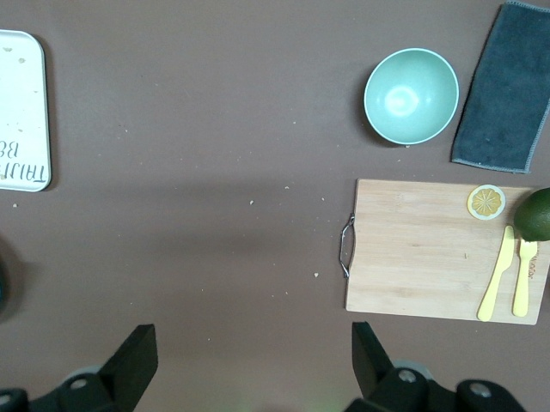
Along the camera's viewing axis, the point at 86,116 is 0.565 m out.
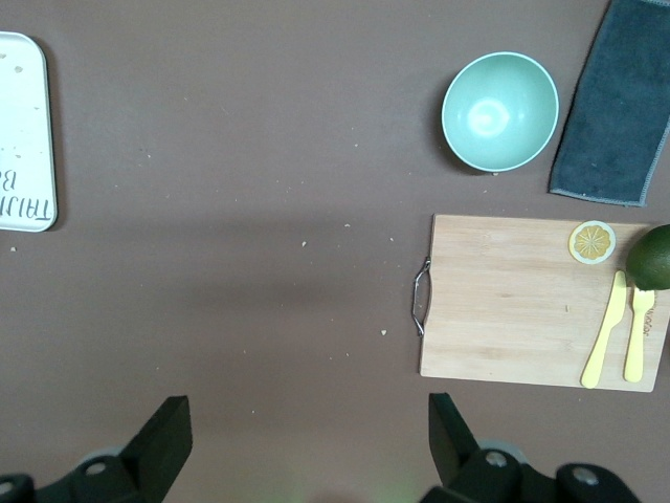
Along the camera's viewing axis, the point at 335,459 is 0.634 m out.
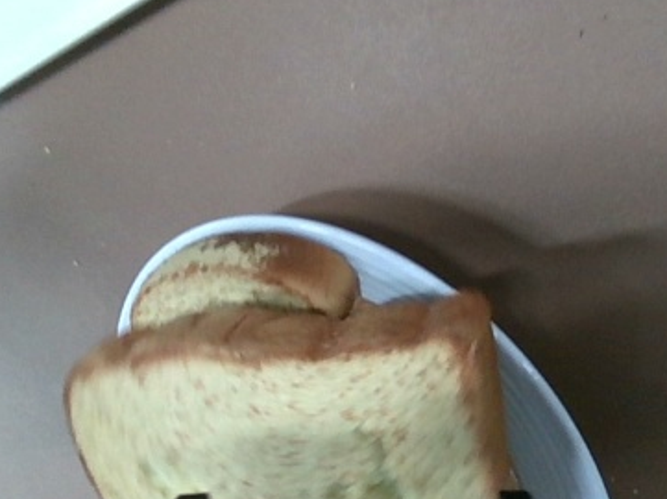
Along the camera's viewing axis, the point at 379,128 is 0.229 m out.
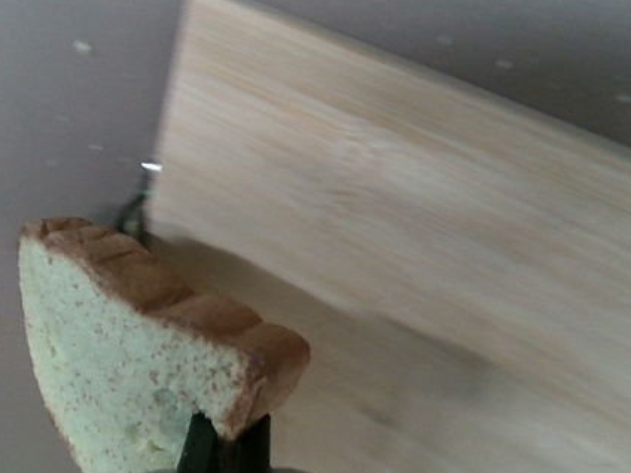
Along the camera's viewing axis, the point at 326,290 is 0.188 m out.
